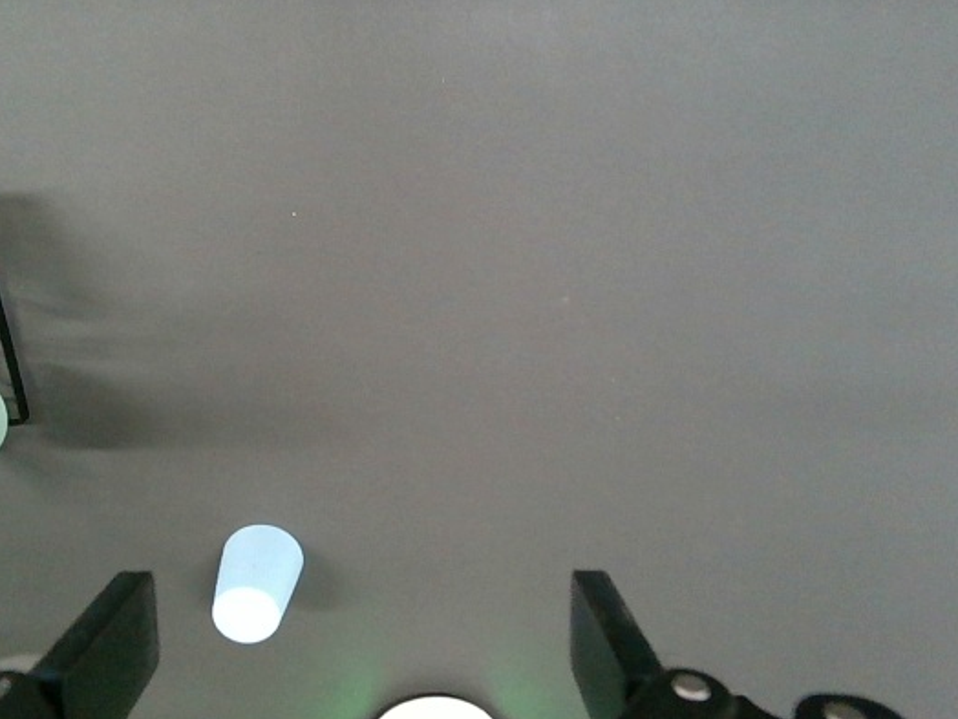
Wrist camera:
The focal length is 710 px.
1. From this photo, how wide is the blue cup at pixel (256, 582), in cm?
6.7
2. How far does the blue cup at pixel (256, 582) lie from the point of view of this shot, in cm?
59.6
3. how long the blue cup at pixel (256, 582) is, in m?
0.105
